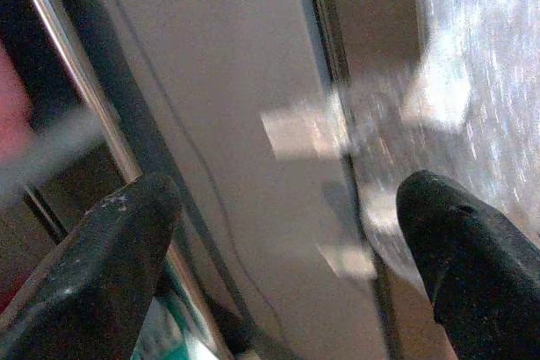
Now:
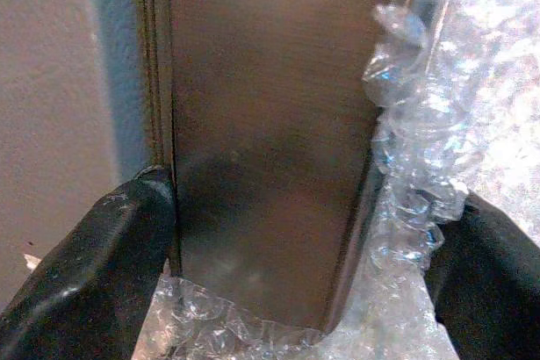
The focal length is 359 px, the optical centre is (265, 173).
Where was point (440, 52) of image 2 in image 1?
out of view
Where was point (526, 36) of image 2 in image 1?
out of view
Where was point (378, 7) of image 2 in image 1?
out of view
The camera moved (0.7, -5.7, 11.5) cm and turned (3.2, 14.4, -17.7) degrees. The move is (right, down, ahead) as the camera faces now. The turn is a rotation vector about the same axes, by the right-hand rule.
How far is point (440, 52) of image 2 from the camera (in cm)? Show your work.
Match in image 1: out of view, so can't triangulate
Estimated depth ≈ 6.9 cm
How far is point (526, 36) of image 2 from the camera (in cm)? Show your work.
Match in image 1: out of view, so can't triangulate
Estimated depth ≈ 7.4 cm
